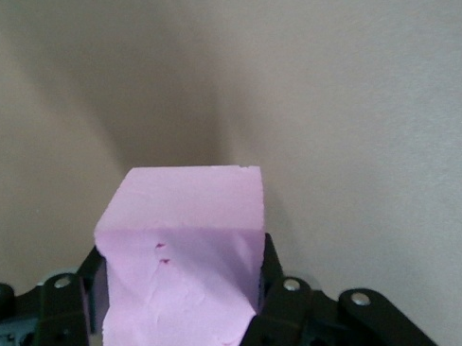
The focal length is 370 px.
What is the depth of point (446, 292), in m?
0.226
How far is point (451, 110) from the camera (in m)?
0.198
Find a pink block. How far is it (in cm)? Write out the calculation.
Pixel: (181, 230)
Endpoints: (103, 256), (262, 256)
Apparent span = 262 - 103 = 159 px
True span ~ 5.7 cm
Distance from the camera = focal length * true span / apparent span = 370 * 5.7 / 159 = 13.3 cm
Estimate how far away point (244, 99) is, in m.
0.223
